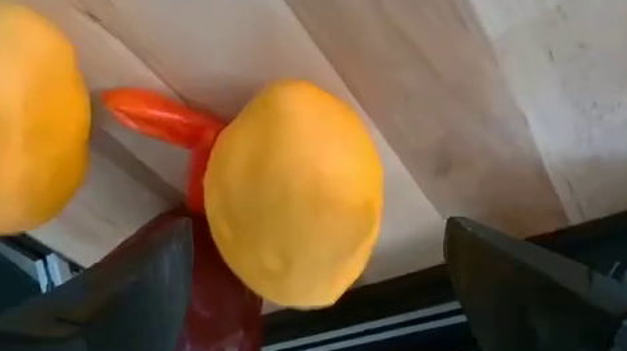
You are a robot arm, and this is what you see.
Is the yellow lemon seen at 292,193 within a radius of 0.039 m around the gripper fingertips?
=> yes
